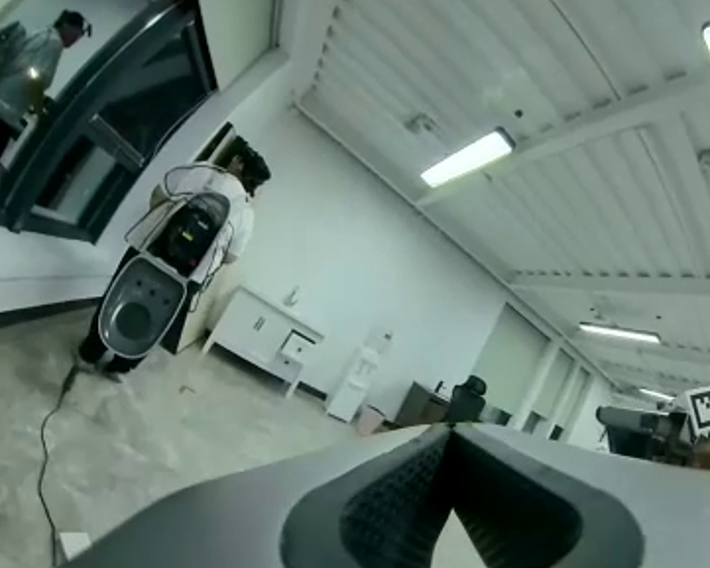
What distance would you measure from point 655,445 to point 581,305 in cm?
449.0

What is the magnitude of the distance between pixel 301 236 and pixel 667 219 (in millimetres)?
3772

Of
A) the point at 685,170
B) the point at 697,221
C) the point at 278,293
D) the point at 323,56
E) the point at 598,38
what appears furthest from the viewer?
the point at 278,293

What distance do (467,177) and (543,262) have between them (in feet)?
5.825

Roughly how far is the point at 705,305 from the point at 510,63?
318.8cm

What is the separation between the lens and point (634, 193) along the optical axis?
5.176 ft

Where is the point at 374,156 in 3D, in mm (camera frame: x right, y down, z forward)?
(193, -1616, 3654)

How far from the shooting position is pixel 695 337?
2.199 m

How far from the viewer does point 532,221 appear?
2.829 m

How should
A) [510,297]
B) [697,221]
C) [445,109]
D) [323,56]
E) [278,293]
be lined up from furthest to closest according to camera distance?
[510,297] > [278,293] > [323,56] > [445,109] > [697,221]

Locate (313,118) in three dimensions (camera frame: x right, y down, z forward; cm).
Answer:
(-58.2, -198.6, 348.3)

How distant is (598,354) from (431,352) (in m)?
3.308

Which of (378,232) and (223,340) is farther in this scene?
(378,232)

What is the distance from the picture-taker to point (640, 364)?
3643 millimetres

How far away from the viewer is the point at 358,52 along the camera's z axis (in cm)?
233.7

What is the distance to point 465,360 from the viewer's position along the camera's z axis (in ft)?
14.084

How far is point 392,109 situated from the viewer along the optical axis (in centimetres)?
277.4

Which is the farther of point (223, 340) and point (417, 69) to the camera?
point (223, 340)

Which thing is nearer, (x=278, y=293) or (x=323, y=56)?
(x=323, y=56)

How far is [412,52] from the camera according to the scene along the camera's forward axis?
1983mm

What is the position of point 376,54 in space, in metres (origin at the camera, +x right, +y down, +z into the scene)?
(0.070, -1.976, 2.235)

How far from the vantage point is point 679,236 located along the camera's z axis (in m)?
1.501

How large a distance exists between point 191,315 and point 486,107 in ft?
10.048
